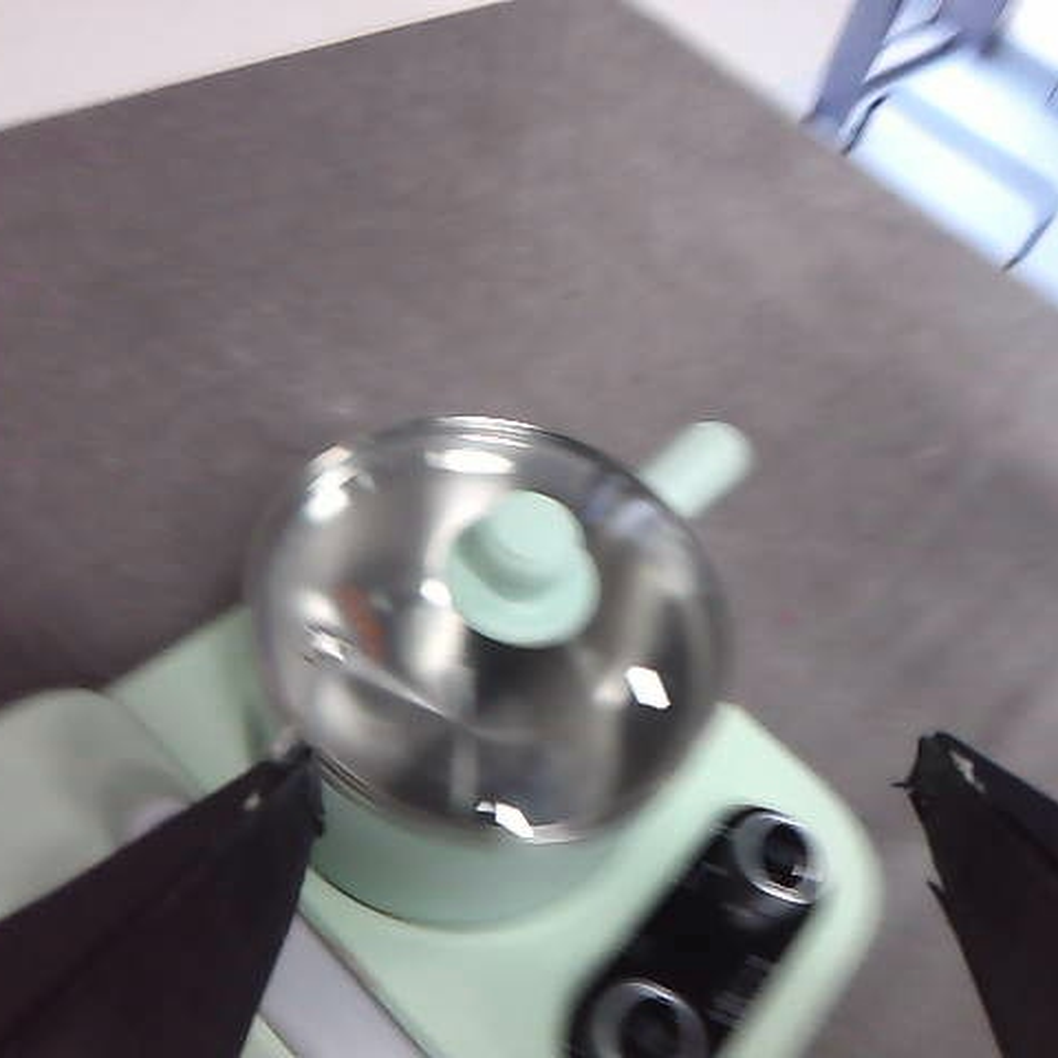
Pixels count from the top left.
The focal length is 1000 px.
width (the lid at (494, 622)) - 16cm
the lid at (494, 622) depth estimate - 30cm
